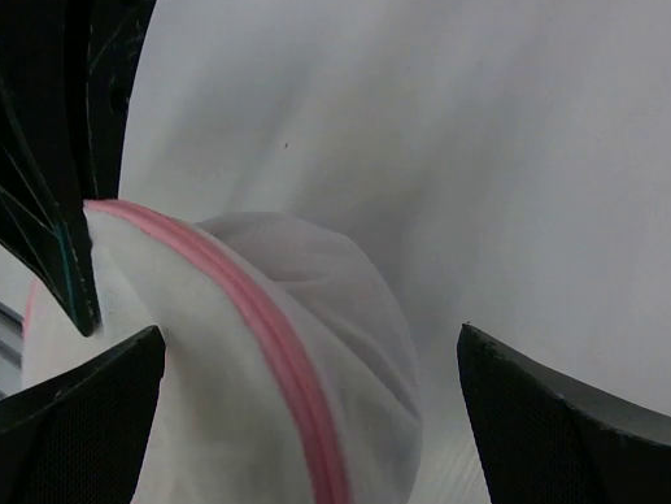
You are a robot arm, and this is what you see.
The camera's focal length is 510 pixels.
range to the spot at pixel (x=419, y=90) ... 36.2 cm.
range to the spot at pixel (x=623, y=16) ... 34.8 cm.
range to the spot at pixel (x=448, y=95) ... 35.7 cm.
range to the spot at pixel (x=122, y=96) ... 16.6 cm.
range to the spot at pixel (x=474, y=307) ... 31.9 cm.
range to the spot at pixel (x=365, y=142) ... 35.9 cm.
